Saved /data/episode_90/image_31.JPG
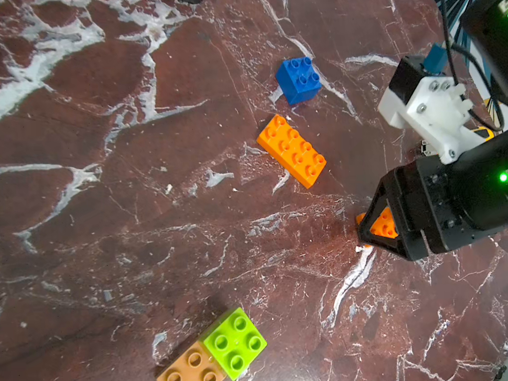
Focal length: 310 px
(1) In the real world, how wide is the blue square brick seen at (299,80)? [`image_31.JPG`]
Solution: Around 37 mm across.
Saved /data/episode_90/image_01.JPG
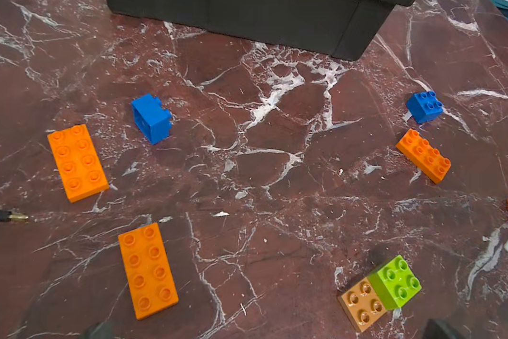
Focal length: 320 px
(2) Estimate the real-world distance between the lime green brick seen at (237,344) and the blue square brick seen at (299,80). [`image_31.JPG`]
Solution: About 225 mm apart.
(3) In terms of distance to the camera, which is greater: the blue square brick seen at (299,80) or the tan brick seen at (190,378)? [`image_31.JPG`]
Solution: My answer is the blue square brick.
